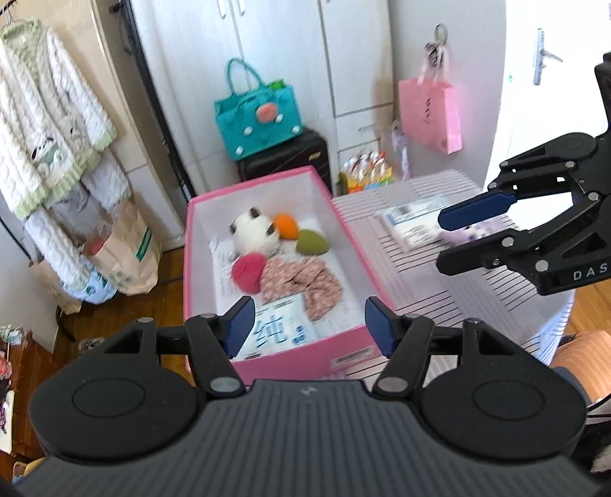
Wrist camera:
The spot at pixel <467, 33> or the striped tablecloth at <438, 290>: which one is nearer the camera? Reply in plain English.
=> The nearer to the camera, of the spot at pixel <467, 33> and the striped tablecloth at <438, 290>, is the striped tablecloth at <438, 290>.
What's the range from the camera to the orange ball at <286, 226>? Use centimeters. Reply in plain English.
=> The depth of the orange ball at <286, 226> is 47.2 cm.
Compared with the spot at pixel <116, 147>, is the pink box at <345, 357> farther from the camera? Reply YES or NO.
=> NO
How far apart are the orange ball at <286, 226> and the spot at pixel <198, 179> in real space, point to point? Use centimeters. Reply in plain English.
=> The distance of the orange ball at <286, 226> from the spot at pixel <198, 179> is about 85.3 cm.
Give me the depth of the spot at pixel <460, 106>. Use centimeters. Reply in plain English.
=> The range from the camera to the spot at pixel <460, 106> is 87.8 cm.
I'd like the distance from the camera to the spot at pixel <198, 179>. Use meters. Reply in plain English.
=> The range from the camera to the spot at pixel <198, 179> is 1.166 m.
